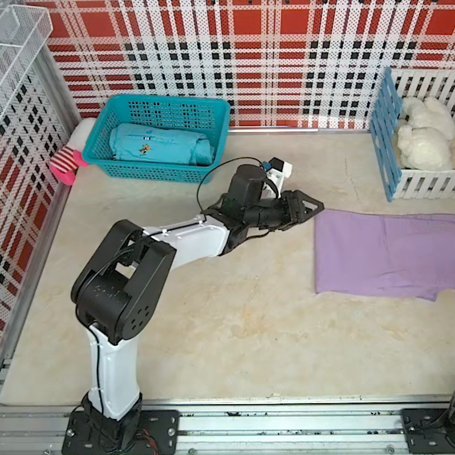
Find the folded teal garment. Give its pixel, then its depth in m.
(169, 143), 1.094 m
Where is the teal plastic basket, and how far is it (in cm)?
(167, 139), 109.7 cm
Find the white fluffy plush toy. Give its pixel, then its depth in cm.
(428, 129), 101.8 cm
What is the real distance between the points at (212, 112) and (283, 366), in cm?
69.5
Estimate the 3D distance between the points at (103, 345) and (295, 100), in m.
0.86
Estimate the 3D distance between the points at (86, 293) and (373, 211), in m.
0.76
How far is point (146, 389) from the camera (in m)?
0.82
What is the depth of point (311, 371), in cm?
82.8
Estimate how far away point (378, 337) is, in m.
0.86
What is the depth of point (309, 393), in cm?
80.2
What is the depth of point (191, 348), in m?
0.85
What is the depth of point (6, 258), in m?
0.94
